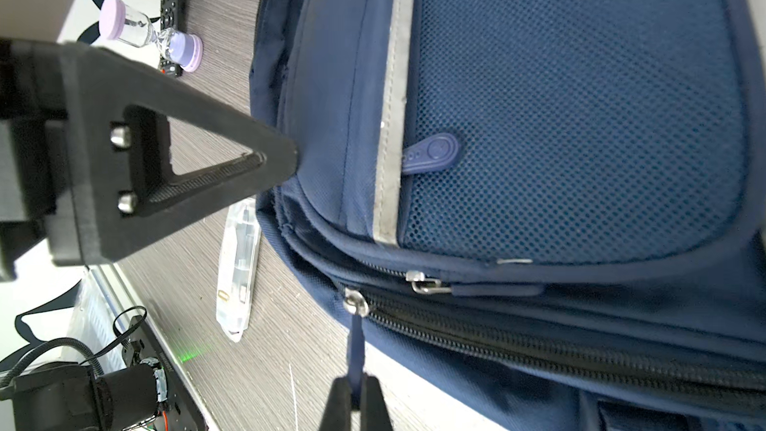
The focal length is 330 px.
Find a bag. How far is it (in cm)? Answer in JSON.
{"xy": [509, 80], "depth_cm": 12.5}
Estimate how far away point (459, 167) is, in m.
0.126
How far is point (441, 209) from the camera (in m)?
0.125
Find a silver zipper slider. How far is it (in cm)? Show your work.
Location: (427, 286)
Endpoints: (405, 276), (445, 293)
Apparent size = sqrt((445 - 405)^2 + (293 - 276)^2) = 43 px
Physical size: about 1.6 cm
Depth = focal length * physical size / apparent size = 330 * 1.6 / 43 = 12.3 cm
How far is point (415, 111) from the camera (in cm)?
13.9
